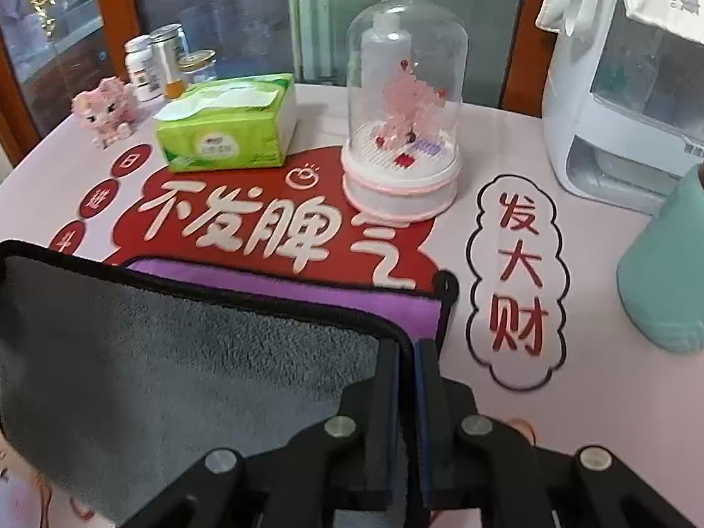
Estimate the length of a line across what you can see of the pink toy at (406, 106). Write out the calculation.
Physical size ≈ 4.4 cm
Opposite edges: (382, 101), (437, 114)
Size in pixels = √((437 - 382)² + (114 - 101)²) = 57 px
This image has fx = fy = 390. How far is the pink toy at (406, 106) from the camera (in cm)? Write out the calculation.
Distance from the camera = focal length × physical size / size in pixels = 390 × 4.4 / 57 = 30.1 cm
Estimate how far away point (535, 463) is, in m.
0.064
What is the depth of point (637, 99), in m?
0.278
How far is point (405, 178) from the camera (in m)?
0.301
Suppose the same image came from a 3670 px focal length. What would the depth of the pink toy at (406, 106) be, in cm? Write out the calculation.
Distance from the camera = focal length × physical size / size in pixels = 3670 × 4.4 / 57 = 283.3 cm
